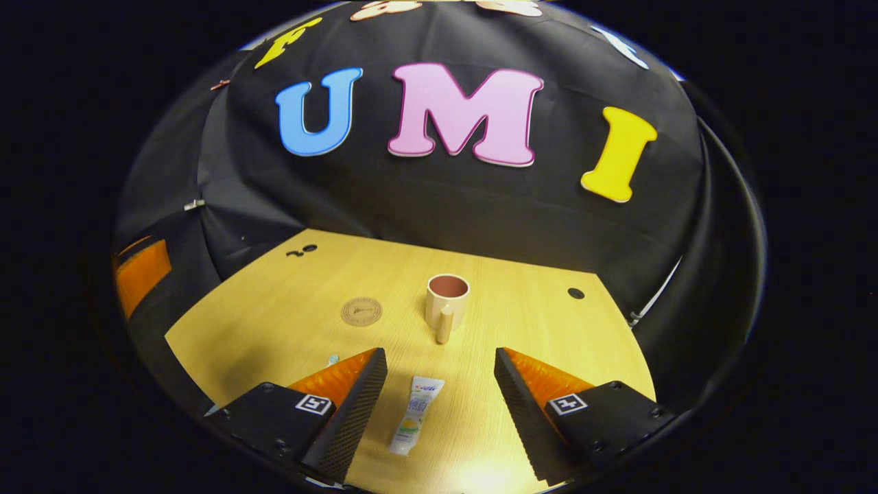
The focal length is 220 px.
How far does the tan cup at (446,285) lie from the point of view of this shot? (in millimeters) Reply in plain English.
The range from the camera to the tan cup at (446,285) is 429 mm.
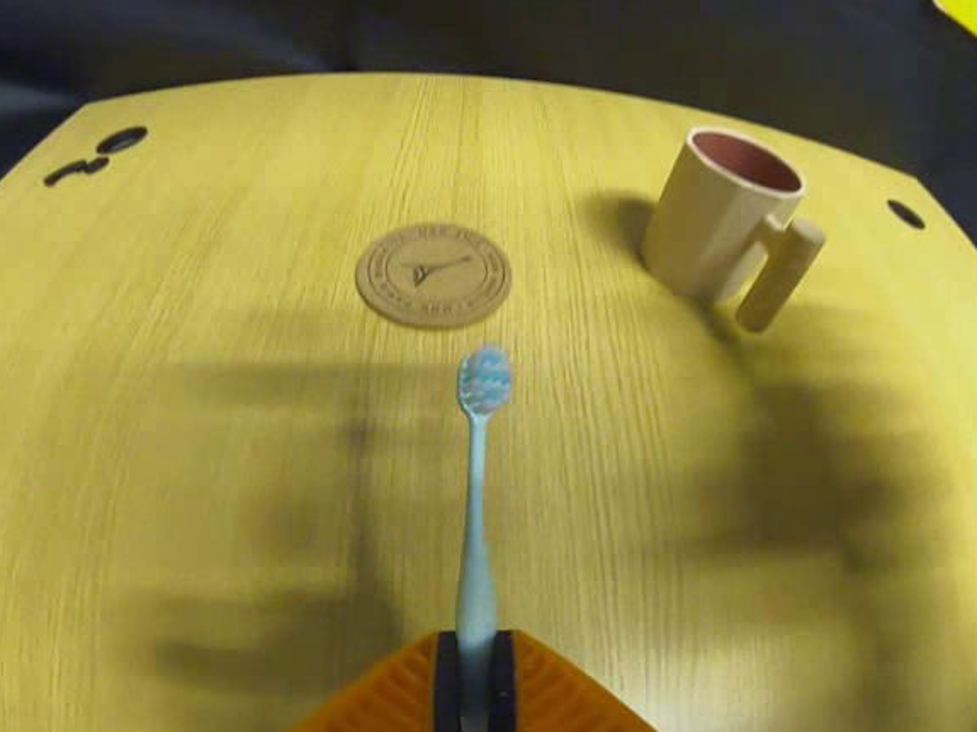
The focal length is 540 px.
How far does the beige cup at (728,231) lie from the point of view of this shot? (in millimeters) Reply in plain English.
The range from the camera to the beige cup at (728,231) is 265 mm.
